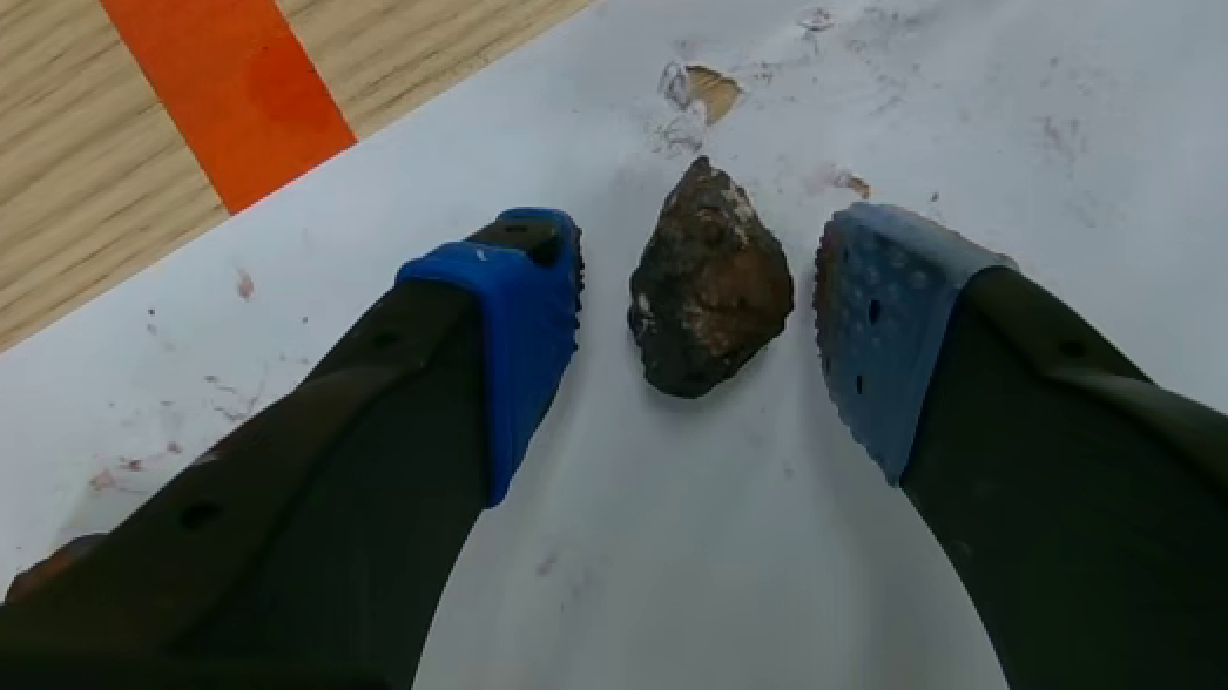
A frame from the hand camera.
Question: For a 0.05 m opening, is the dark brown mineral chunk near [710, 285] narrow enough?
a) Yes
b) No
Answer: a)

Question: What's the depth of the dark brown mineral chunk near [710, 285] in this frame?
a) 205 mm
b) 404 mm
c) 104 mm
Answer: c)

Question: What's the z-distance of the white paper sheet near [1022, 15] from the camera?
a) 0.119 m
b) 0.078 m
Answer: a)

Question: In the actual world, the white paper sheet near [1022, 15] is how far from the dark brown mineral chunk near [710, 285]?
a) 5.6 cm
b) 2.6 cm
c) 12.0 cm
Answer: a)

